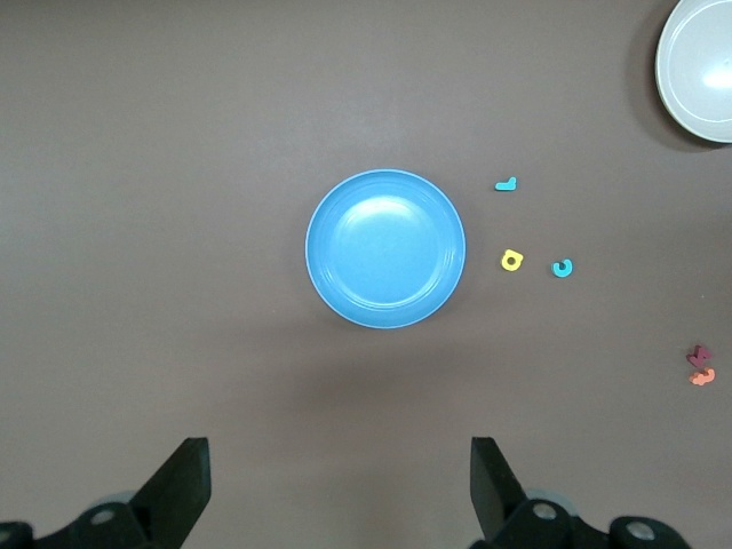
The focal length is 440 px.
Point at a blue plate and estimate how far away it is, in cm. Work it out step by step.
Location: (384, 240)
Endpoints: (305, 248), (464, 248)
Apparent size = 464 - 305 = 159 px
Physical size ≈ 19.7 cm
Distance from the camera = focal length × physical size / apparent size = 440 × 19.7 / 159 = 54.5 cm
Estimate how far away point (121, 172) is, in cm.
55.2
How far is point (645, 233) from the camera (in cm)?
57.5
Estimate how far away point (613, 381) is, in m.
0.60
